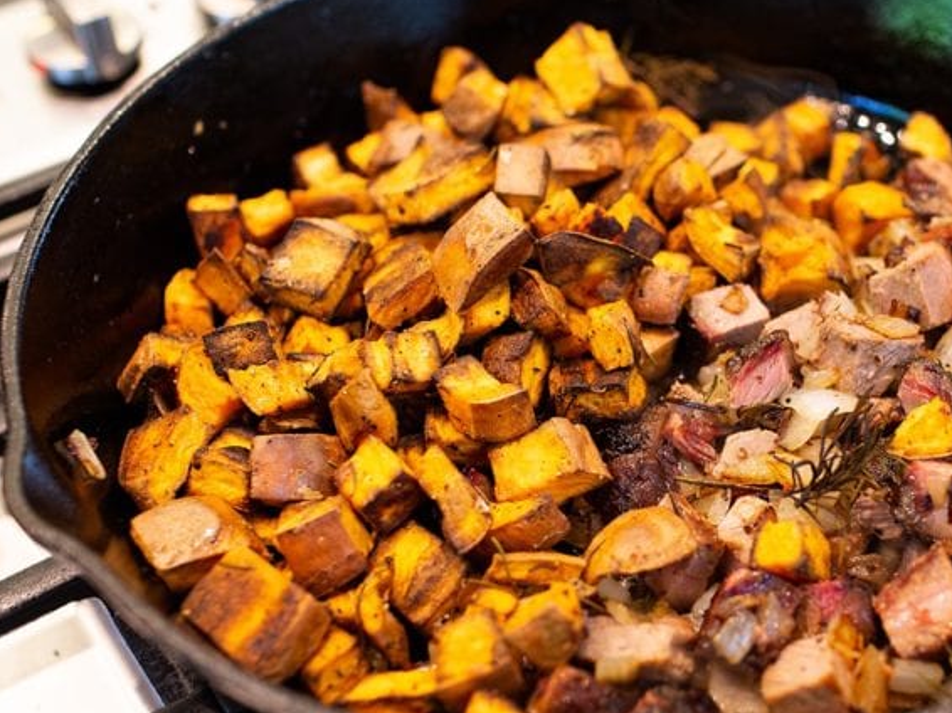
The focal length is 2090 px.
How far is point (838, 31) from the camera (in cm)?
68.2
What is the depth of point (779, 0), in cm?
68.0
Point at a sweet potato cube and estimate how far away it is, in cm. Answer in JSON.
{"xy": [258, 614], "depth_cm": 50.7}
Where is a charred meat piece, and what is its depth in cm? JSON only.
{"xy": [925, 607], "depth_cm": 52.6}
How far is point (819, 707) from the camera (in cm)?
50.2
